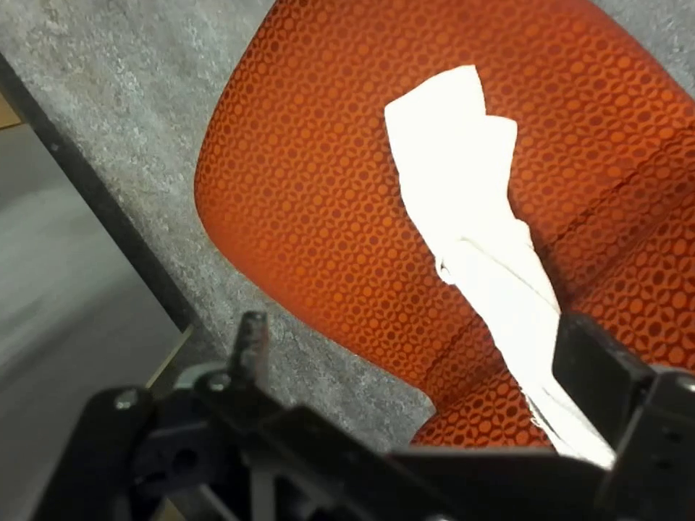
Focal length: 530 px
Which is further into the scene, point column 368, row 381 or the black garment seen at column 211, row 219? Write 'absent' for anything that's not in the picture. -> absent
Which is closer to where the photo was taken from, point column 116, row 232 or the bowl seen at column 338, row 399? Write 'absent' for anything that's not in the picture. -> absent
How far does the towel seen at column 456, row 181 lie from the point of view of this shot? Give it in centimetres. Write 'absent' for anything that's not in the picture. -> 63.0 centimeters.
